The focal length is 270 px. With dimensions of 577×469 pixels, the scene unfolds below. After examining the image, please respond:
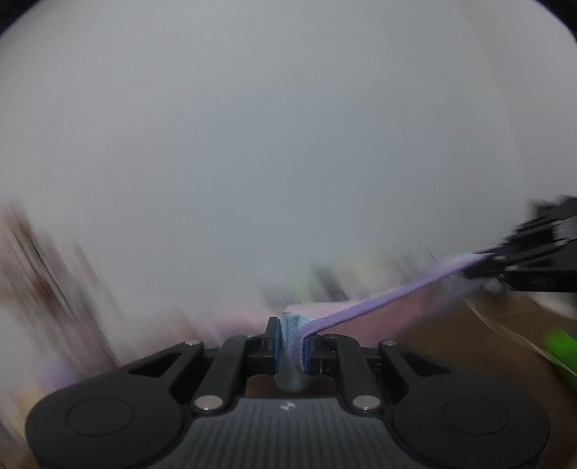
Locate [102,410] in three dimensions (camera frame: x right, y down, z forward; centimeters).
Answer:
(-4.7, 3.8, 4.8)

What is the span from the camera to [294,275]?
0.813m

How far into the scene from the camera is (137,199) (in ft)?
2.253

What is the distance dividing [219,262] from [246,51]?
671 mm

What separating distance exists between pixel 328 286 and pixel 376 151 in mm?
451

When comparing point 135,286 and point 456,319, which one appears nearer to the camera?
point 456,319

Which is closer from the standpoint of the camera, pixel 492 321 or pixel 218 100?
pixel 492 321

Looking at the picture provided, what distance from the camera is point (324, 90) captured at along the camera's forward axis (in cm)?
70.5

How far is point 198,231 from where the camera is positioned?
2.427 feet

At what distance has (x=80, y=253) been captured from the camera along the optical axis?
68.1 cm

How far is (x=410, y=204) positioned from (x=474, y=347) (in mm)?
545

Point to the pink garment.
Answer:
[382, 317]

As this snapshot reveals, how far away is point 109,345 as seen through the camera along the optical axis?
2.446ft

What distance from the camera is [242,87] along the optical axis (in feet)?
2.187

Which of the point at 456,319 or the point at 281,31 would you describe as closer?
the point at 456,319

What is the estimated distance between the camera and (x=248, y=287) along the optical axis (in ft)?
2.618

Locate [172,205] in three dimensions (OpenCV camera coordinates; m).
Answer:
(-0.334, -0.157, 0.711)

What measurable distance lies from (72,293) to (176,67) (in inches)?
30.80
